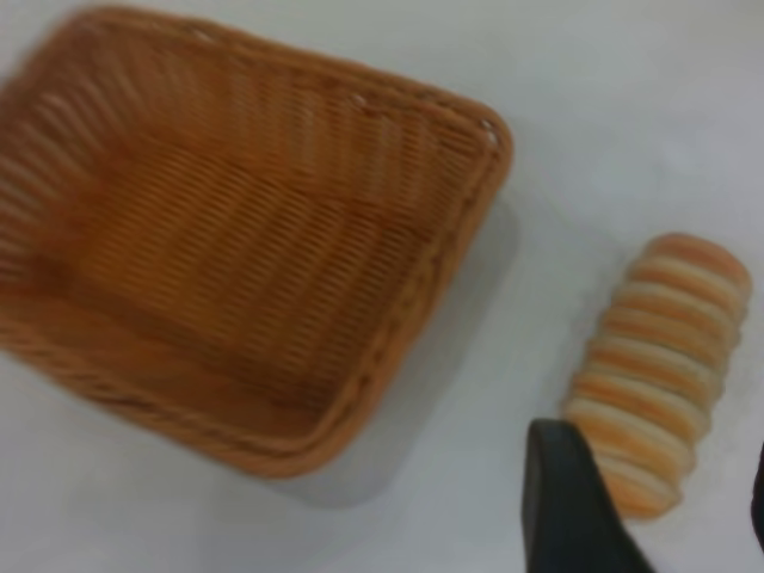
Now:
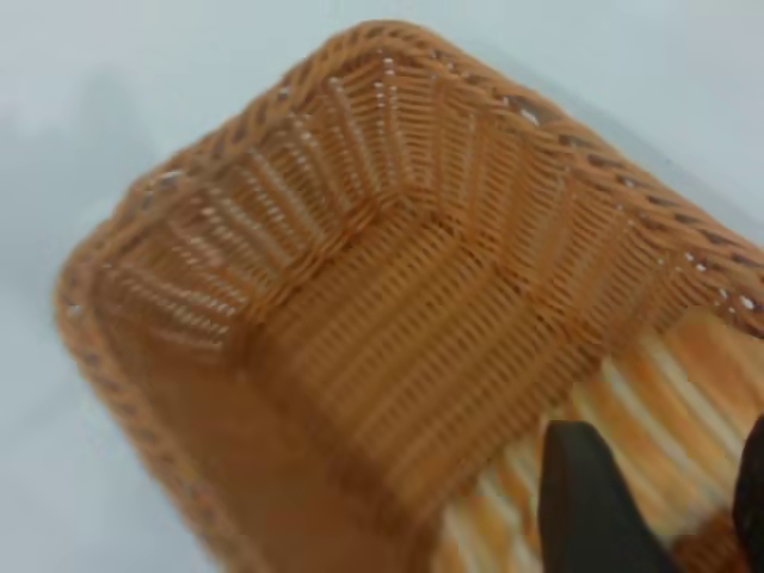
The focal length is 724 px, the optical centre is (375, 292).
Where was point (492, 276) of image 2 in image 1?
[227, 169]
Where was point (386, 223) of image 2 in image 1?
[139, 158]
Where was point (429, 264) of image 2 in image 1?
[178, 175]
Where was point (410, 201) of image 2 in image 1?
[151, 135]
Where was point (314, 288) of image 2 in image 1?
[95, 219]
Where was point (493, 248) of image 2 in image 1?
[221, 148]
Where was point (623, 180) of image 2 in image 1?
[266, 49]
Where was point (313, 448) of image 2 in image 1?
[123, 321]
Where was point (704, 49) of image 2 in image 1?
out of view
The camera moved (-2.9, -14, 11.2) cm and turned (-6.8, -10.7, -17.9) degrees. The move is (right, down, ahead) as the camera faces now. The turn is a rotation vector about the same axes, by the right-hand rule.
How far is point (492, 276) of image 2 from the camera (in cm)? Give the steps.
Same point in image 1: (227, 169)
Lens distortion: small
Without the rotation = (227, 169) rotated by (6.8, 10.7, 17.9) degrees = (419, 63)
Shift in y = 63 - 276 = -213 px
Pixels from centre = 63 - 292 = -229 px
Depth = (focal length × move down - pixels from centre × move ahead) / shift = (724 × (-14) - (-229) × 11.2) / (-213) = (-10136 - (-2564.8)) / (-213) = -7571.2 / (-213) = 35.5 cm
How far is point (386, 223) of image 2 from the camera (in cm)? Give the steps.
Same point in image 1: (139, 158)
Lens distortion: small
Without the rotation = (139, 158) rotated by (6.8, 10.7, 17.9) degrees = (339, 29)
Shift in y = 29 - 223 = -194 px
Pixels from centre = 29 - 292 = -263 px
Depth = (focal length × move down - pixels from centre × move ahead) / shift = (724 × (-14) - (-263) × 11.2) / (-194) = (-10136 - (-2945.6)) / (-194) = -7190.4 / (-194) = 37.1 cm
